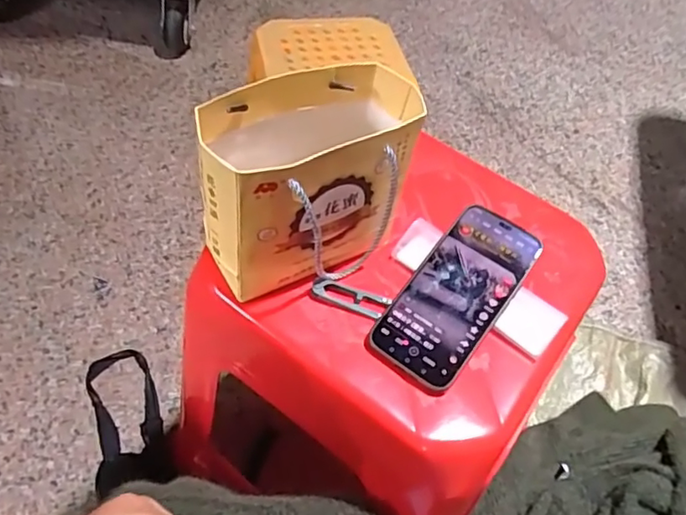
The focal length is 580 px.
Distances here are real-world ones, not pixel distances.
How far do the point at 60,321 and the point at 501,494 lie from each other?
73.2cm

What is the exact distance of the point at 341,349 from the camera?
47.0cm

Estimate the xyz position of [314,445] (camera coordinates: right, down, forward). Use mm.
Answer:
(-44, 283, 876)

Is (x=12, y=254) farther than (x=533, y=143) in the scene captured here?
No

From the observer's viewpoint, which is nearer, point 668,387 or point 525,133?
point 668,387

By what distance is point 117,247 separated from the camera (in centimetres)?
106.2

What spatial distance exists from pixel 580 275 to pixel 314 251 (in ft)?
0.814

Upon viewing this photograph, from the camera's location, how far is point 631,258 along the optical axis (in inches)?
46.16

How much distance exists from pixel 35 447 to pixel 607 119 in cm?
136.4

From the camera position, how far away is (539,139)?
1356 mm

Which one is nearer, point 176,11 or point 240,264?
point 240,264

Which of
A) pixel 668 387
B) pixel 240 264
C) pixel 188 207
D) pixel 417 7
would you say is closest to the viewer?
pixel 240 264

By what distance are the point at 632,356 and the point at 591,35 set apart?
3.222ft

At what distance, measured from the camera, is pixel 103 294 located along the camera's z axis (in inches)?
39.54

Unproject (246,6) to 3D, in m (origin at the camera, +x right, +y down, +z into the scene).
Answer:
(-0.251, -0.657, 1.524)

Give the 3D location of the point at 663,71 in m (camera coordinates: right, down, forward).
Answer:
(0.847, -0.491, 1.538)

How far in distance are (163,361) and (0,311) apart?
0.925 feet

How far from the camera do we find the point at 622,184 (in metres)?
1.293

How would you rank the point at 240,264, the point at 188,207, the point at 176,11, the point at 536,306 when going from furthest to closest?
the point at 176,11, the point at 188,207, the point at 536,306, the point at 240,264

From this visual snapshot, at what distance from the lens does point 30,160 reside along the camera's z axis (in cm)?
114.9

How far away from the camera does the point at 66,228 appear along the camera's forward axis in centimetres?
106.7

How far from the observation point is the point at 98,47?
1.367m

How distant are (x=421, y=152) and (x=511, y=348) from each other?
9.11 inches
